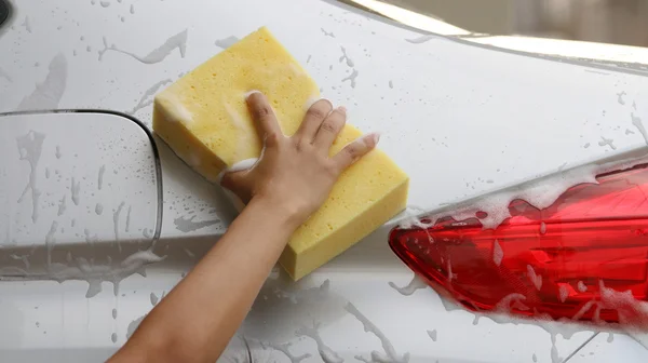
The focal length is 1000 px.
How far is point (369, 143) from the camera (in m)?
1.065
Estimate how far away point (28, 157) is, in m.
1.123
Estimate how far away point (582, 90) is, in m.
1.138
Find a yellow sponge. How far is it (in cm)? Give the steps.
Pixel: (235, 138)
Edge pixels: (190, 71), (376, 227)
Apparent size = √((376 - 190)² + (227 - 71)²) = 243 px
Actual size ≈ 26.0 cm
Depth = focal length × actual size / apparent size = 1000 × 26.0 / 243 = 107.0 cm
